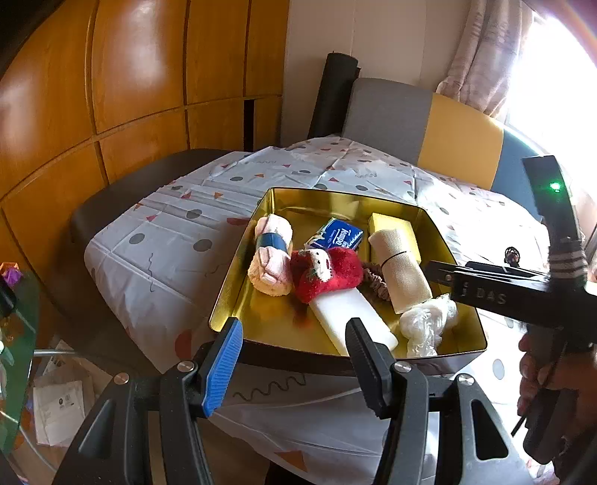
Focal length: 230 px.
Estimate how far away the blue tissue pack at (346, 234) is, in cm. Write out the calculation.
Actual size ≈ 6.7 cm
Endpoints: (316, 234), (363, 234)
Size in the image = 363 - 316 = 47 px
Depth = focal length · actual size / size in the image = 230 · 6.7 / 47 = 32.8 cm
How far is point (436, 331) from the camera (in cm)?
20.1
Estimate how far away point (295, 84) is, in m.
1.14
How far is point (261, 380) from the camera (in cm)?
19.1
